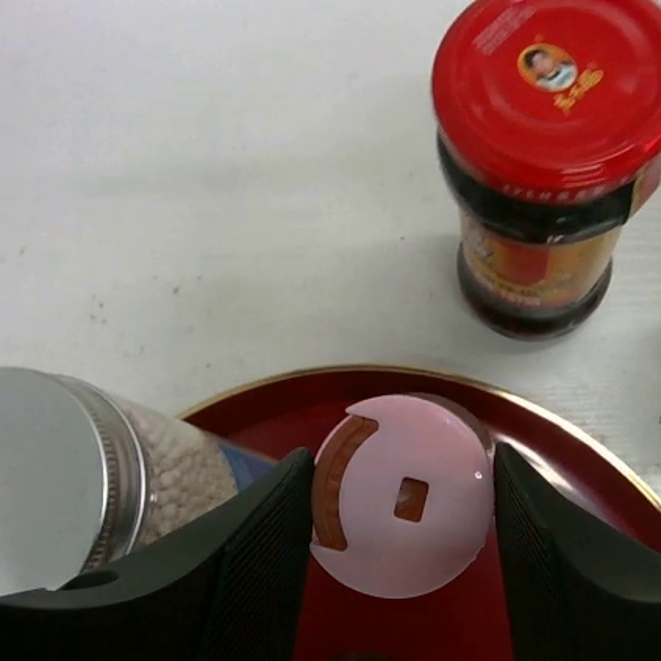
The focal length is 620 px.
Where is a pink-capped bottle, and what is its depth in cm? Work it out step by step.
Location: (402, 493)
Edge pixels: (400, 598), (405, 396)
Size in pixels = sqrt((405 - 400)^2 + (598 - 396)^2) = 202 px
Physical size: about 4.6 cm
Depth = focal length * physical size / size in pixels = 620 * 4.6 / 202 = 14.1 cm
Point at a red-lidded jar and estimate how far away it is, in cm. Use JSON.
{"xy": [563, 157], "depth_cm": 14.9}
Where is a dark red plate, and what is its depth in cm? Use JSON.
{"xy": [578, 469], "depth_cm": 24.9}
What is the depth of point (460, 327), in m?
0.282
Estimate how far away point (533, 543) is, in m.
0.093
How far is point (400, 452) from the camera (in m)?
0.144
